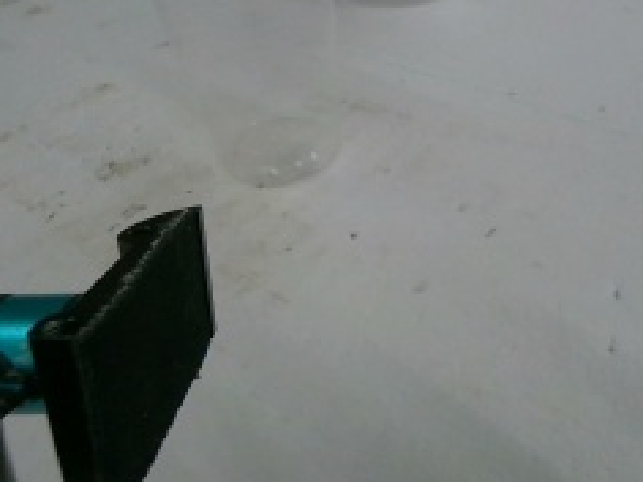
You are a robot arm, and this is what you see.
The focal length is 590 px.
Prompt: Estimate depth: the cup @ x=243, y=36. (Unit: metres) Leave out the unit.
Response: 0.183

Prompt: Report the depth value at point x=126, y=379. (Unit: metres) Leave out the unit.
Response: 0.076

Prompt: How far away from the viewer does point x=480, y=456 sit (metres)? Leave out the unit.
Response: 0.137

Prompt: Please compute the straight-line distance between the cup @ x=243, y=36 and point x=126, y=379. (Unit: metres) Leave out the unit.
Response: 0.134

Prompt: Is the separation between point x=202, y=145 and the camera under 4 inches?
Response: nope

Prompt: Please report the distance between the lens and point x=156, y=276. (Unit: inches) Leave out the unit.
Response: 3.3

